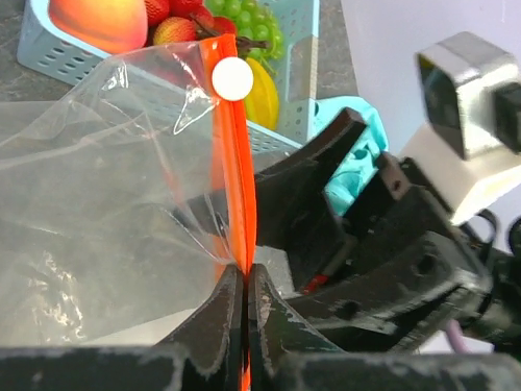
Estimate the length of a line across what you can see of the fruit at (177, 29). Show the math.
True size ≈ 3.5 cm
Endpoints: (155, 32), (194, 27)
Size in pixels = √((194 - 155)² + (32 - 27)²) = 39 px
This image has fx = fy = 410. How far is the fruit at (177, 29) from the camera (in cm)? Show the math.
Distance from the camera = focal length · true size / size in pixels = 410 · 3.5 / 39 = 36.8 cm
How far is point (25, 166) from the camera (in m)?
0.312
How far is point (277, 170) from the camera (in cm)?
23.4
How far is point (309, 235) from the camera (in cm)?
24.5
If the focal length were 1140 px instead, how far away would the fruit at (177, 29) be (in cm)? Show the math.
Distance from the camera = focal length · true size / size in pixels = 1140 · 3.5 / 39 = 102.3 cm
